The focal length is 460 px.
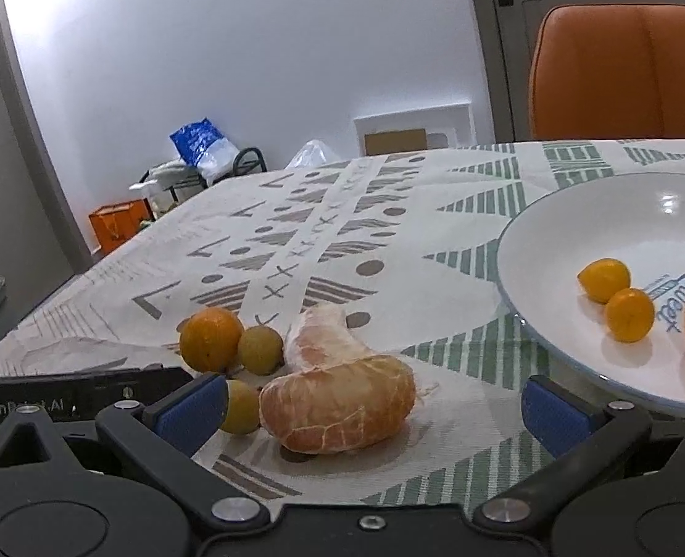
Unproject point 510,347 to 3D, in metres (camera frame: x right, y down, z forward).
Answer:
(0.081, 0.034, 0.212)

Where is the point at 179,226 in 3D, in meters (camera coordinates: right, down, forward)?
(-0.192, -0.060, 0.516)

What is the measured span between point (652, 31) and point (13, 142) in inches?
113.61

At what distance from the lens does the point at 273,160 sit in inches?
77.77

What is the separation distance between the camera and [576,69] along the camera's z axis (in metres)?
0.572

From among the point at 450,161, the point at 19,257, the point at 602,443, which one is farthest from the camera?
the point at 19,257

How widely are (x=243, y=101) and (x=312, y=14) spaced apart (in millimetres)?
497

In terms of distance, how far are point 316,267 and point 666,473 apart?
0.276 m

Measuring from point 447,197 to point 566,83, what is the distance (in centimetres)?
37.5

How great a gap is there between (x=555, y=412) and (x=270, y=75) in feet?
6.253

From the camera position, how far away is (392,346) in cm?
24.0

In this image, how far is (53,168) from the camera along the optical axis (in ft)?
7.519

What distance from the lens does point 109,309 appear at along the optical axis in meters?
0.359

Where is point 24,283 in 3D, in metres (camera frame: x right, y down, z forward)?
(-1.848, 0.043, 2.213)

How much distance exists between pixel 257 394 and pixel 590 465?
171mm

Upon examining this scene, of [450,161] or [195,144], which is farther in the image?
[195,144]

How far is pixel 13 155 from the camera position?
2.093 m

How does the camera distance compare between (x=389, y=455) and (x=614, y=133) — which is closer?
(x=389, y=455)

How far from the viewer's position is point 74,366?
0.301 m

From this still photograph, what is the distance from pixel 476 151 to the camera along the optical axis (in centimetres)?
46.8

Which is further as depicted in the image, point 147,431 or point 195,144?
point 195,144

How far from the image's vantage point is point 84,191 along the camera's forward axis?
2.477 metres

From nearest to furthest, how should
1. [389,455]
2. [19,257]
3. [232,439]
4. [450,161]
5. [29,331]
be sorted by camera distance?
[389,455], [232,439], [29,331], [450,161], [19,257]
